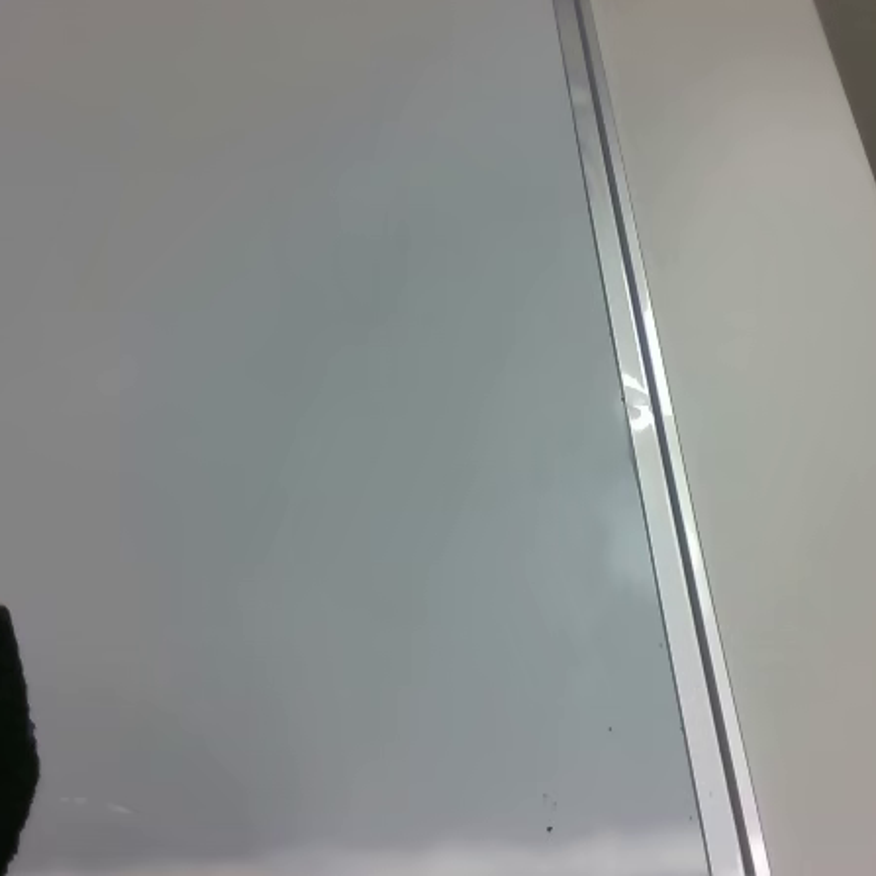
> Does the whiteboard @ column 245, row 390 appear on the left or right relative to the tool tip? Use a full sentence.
In the photo, the whiteboard @ column 245, row 390 is found to the left of the gripper.
